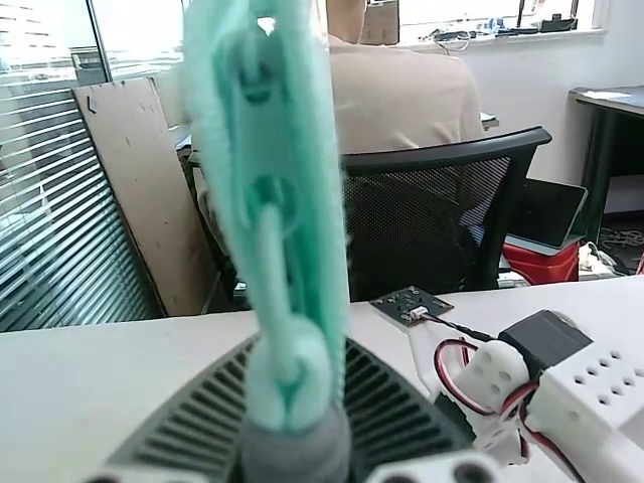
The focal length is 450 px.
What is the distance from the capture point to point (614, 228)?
92.31 inches

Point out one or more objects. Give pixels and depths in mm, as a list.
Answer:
- chair (443, 211): 635 mm

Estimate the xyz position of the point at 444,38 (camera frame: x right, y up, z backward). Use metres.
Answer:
(0.579, 0.977, -2.183)

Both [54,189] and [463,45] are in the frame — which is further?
[463,45]

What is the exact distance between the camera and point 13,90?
0.871m

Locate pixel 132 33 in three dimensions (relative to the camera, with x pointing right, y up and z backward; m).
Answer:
(-0.592, 0.648, -1.414)

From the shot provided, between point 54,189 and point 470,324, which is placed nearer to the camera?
point 470,324

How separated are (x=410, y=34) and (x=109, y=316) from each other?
188.0 centimetres

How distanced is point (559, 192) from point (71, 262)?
135.0 cm

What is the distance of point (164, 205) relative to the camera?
1.345 m

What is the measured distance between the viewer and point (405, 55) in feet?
2.007

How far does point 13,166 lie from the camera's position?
0.849 metres

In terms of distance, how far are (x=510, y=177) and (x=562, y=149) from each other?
78.59 inches

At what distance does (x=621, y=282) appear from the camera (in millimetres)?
554

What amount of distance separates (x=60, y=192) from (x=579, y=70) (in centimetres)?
229.1

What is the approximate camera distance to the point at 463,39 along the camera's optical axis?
2.174 m

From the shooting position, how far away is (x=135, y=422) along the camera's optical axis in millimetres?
406

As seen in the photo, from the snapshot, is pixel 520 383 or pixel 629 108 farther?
pixel 629 108
